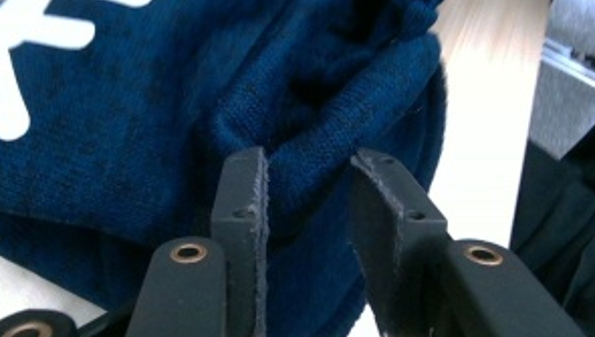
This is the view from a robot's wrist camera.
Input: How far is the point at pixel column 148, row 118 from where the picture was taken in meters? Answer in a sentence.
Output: It's roughly 0.130 m from the lens.
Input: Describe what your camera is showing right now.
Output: Two dark gripper jaws are at a bunched-up piece of navy blue fabric with a white design, which lies on a pale surface.
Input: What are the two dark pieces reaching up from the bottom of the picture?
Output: They are the two jaws of the gripper.
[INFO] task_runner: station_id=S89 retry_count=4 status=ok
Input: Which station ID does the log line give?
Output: S89
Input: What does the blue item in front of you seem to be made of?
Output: Soft knitted fabric
